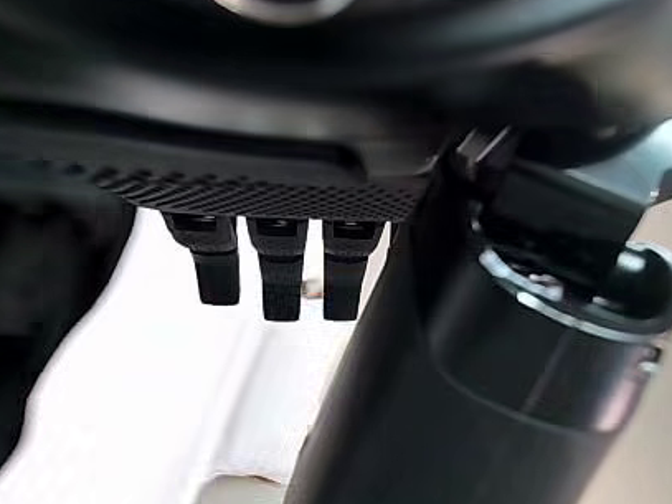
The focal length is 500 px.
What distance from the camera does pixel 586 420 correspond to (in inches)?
2.53

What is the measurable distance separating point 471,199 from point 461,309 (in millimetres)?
14

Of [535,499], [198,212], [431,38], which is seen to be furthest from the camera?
[198,212]

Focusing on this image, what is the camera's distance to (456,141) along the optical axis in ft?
0.21

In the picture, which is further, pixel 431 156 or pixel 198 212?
pixel 198 212

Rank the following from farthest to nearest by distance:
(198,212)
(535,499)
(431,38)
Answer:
(198,212)
(535,499)
(431,38)

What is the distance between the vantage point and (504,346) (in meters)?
0.06

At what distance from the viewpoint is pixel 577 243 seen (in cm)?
6.7

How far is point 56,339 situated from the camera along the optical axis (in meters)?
0.29

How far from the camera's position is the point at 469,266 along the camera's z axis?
63 mm

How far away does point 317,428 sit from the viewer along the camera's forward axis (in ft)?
0.29

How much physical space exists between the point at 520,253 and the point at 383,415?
0.03 meters

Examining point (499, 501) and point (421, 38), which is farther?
point (499, 501)

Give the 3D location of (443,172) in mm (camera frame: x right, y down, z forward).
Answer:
(15, -11, 70)

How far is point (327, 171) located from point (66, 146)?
0.03m

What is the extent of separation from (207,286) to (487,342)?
11.0 cm

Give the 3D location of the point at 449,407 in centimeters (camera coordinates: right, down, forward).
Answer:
(1.6, 2.1, 6.7)

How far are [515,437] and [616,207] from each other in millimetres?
32

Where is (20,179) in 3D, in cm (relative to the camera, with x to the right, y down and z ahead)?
(-13.8, -3.1, 22.3)

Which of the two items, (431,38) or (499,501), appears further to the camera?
(499,501)

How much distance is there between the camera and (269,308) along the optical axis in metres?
0.17

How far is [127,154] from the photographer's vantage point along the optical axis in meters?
0.07
